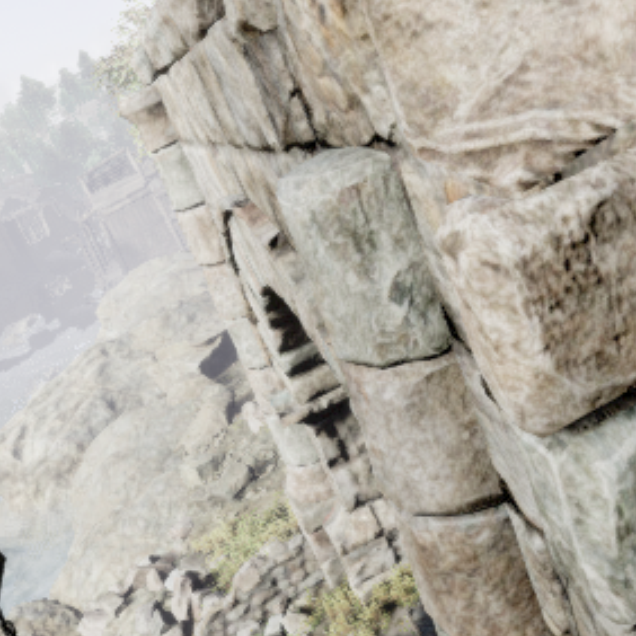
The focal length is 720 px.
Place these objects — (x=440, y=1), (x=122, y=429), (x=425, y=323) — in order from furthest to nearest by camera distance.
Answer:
(x=122, y=429)
(x=425, y=323)
(x=440, y=1)

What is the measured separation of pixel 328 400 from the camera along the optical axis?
7506mm

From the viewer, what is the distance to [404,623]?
7590mm

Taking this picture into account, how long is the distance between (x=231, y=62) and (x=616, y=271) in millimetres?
2493

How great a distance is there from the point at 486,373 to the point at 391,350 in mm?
564

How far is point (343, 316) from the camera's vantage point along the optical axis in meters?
2.36

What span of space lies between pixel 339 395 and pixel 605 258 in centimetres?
605

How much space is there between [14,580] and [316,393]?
1464 cm

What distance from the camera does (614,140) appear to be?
158 cm

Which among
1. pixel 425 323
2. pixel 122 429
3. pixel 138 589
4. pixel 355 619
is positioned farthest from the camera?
pixel 122 429

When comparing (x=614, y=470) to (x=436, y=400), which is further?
(x=436, y=400)

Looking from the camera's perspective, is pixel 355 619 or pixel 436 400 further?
pixel 355 619

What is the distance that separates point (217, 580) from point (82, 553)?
4.07 m

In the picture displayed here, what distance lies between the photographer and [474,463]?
244cm

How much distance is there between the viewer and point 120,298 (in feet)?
114

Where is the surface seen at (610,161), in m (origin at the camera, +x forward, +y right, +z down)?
(1.59, 0.62, -0.32)

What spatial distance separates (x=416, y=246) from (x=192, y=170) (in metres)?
5.57

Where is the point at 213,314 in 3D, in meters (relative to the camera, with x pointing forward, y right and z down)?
(23.56, -3.44, 0.00)

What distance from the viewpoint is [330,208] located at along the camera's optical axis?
2.17m

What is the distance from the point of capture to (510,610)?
2.62 metres

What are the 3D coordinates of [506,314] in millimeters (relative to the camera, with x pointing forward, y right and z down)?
(1562, 401, 1)

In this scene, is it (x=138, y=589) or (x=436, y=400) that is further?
(x=138, y=589)

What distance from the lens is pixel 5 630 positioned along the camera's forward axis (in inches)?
121
